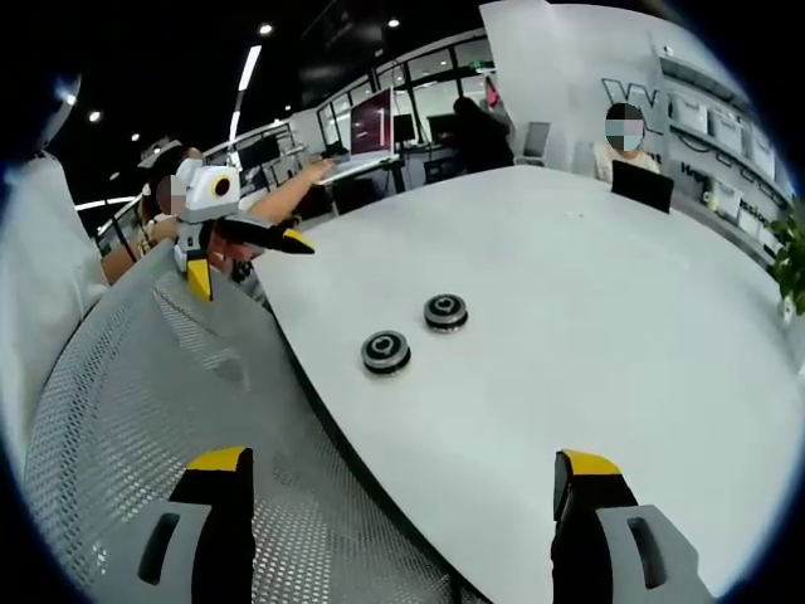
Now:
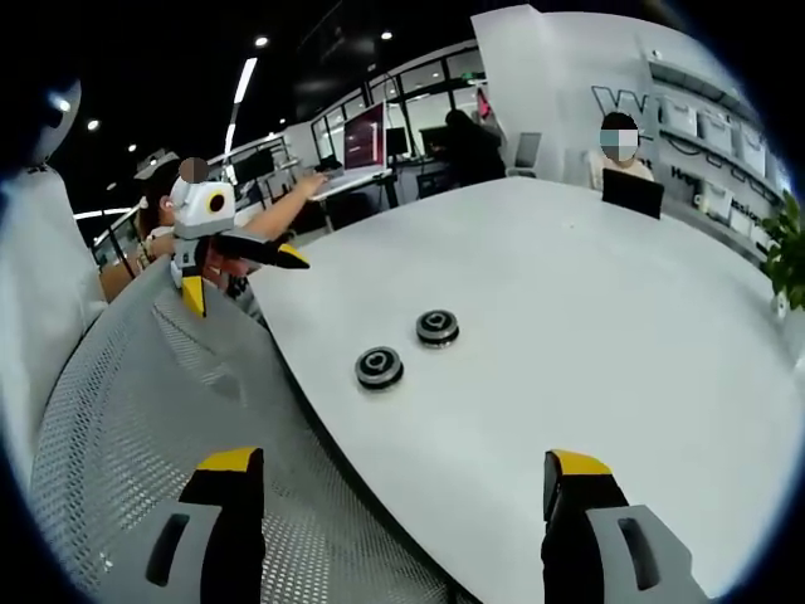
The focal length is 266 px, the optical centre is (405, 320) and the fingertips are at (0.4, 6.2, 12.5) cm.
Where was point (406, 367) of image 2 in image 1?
[414, 351]
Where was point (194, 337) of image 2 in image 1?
[197, 320]
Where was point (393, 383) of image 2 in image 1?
[399, 367]
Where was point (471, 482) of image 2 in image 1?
[478, 475]
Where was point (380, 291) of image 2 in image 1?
[387, 275]
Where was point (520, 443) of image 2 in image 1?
[527, 437]
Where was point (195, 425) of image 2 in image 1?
[195, 412]
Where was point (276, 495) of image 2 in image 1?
[277, 482]
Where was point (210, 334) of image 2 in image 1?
[214, 317]
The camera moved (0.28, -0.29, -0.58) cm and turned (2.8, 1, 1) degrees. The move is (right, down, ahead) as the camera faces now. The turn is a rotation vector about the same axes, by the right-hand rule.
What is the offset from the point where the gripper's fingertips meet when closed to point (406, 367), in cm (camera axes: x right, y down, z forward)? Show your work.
In image 1: (414, 351)
Lens distortion: small
With the camera's turn undone = (414, 351) rotated by (-2.8, -1, -1) degrees = (410, 364)
Parallax in x = 410 - 406 = 4 px, too small to triangulate
Depth by eye ~ 25.2 cm
Right of the camera = (x - centre x) * depth / focal length = (406 - 405) * 25.2 / 266 = 0.1 cm
Down from the camera = (y - centre y) * depth / focal length = (367 - 320) * 25.2 / 266 = 4.5 cm
Offset = (right, down, depth) - fingertips = (0.1, 4.5, 25.2) - (0.4, 6.2, 12.5) = (-0.3, -1.7, 12.7) cm
Between the fingers? no
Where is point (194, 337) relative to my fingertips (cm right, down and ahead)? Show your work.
In image 1: (197, 320)
Lens distortion: too large to triangulate
Depth by eye ~ 20.0 cm
Right of the camera ~ -20.6 cm
Down from the camera ~ 1.7 cm
Offset = (right, down, depth) - fingertips = (-20.6, 1.7, 20.0) - (0.4, 6.2, 12.5) = (-21.0, -4.5, 7.5) cm
Between the fingers? no
